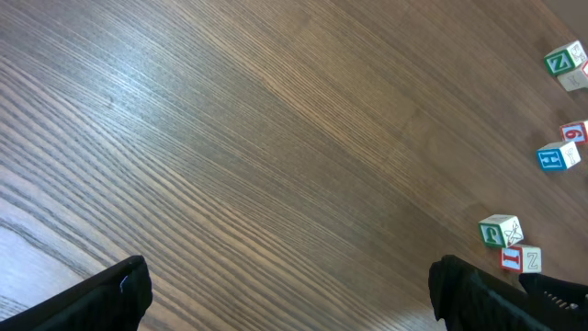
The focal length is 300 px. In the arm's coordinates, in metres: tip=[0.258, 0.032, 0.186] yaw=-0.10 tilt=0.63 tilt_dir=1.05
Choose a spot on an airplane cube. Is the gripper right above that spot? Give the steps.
Airplane cube: pixel (501, 231)
Going straight down, the gripper lands at: (235, 223)
Gap right in the image ≈ 0.302 m
Gap up in the image ≈ -0.012 m
Image right, in the arm's axes = (cos(yaw), sin(yaw)) = (cos(-0.10), sin(-0.10)) = (0.995, -0.100)
Image up, in the arm's axes = (-sin(yaw), cos(yaw)) = (0.100, 0.995)
Move = gap right × image right + gap up × image up = 0.302 × (0.995, -0.100) + (-0.012) × (0.100, 0.995) = (0.299, -0.042) m
Goal = tip + move = (0.258, 0.032) + (0.299, -0.042) = (0.557, -0.010) m
Length of the move = √(0.299² + (-0.042)²) = 0.302 m
Lined up (within 0.02 m)? 0.302 ≥ 0.02, so no
